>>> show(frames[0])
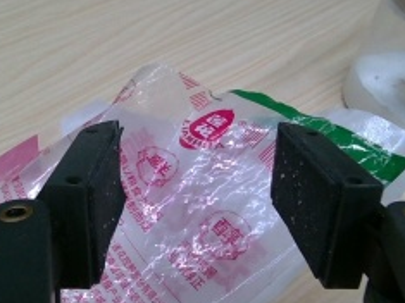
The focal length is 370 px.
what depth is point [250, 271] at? 0.134 meters
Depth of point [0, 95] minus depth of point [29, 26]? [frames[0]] -0.051 meters
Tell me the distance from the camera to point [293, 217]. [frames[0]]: 0.099 meters
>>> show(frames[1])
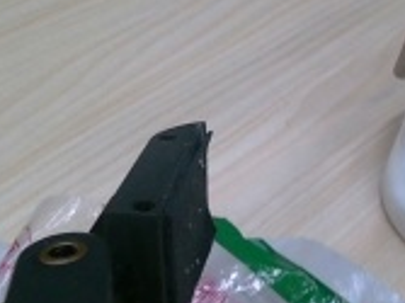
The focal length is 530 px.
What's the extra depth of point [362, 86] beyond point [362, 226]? 0.057 meters
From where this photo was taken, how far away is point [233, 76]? 0.299 meters
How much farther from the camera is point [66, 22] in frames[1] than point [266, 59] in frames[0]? 0.049 meters
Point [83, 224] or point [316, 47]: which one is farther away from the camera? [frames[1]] Point [316, 47]
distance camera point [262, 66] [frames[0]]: 0.277 meters
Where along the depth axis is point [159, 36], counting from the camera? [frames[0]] 0.294 meters
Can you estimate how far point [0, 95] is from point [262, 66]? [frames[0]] 0.186 meters
